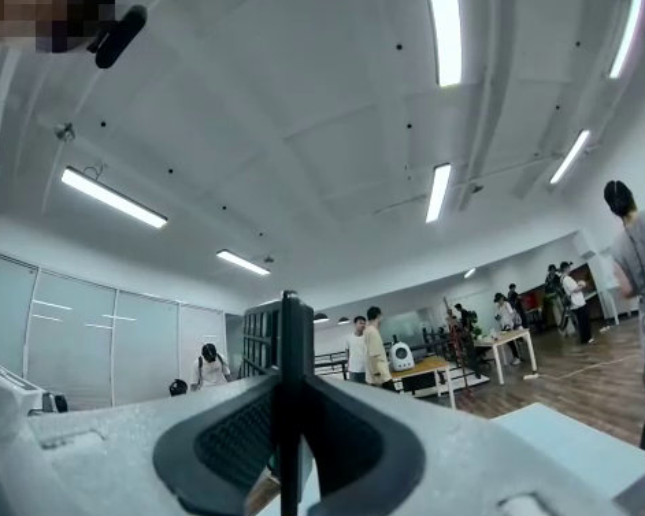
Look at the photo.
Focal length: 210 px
| viewer distance to the spot at x=462, y=290 (meters) | 6.0 |
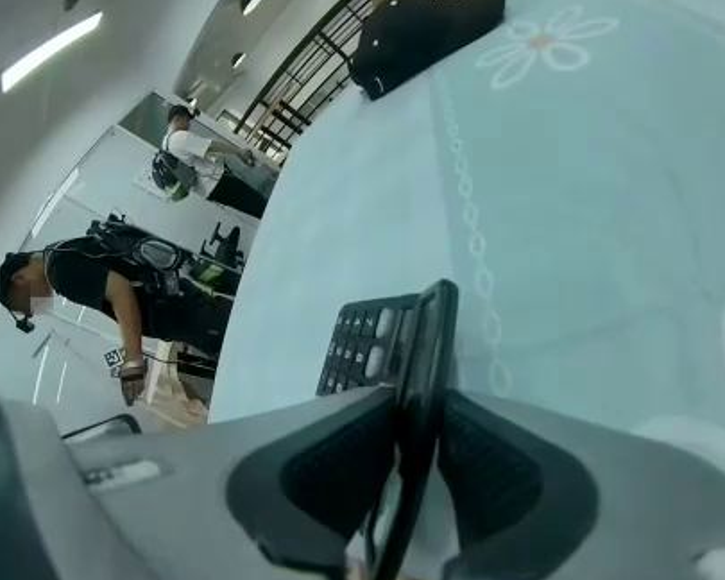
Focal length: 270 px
| viewer distance to the spot at x=588, y=219 (meters) | 0.1 |
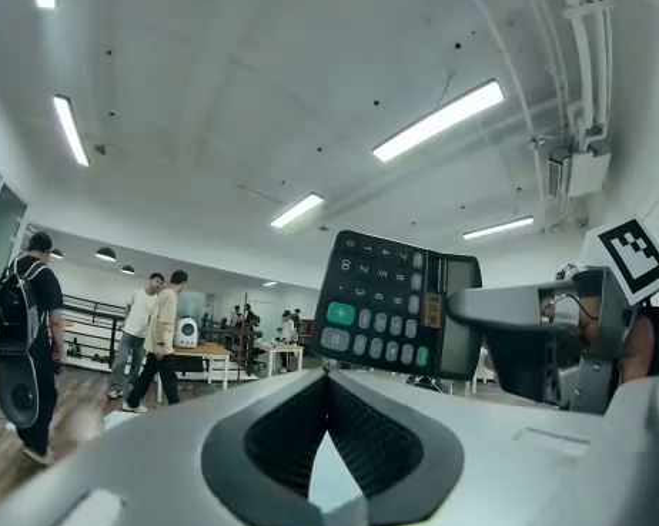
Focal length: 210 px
| viewer distance to the spot at x=491, y=263 (meters) | 4.2 |
